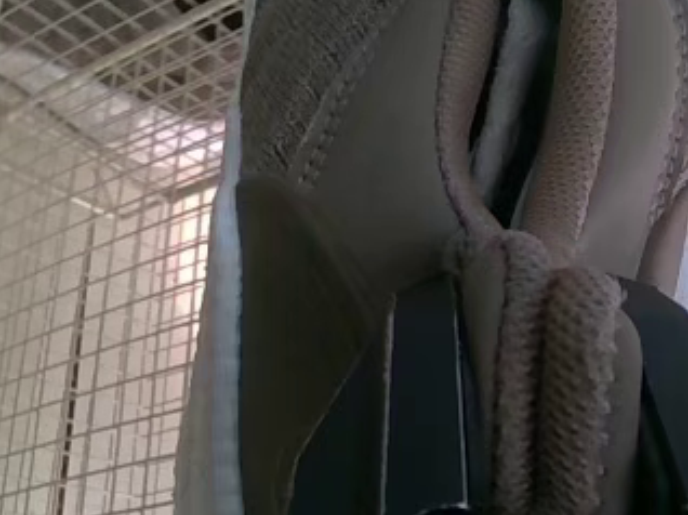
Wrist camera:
Along the camera's viewing axis, the spot at pixel (513,46) is 10 centimeters out.
From the spot at pixel (215,507) to the spot at pixel (321,282) it is 4 centimeters.
Between the spot at pixel (503,334) and the spot at pixel (321,282), the one more in the foreground is the spot at pixel (503,334).
The spot at pixel (215,507) has a depth from the camera of 11 centimeters.
Measured from the camera, the spot at pixel (260,113) is 12 centimeters away.
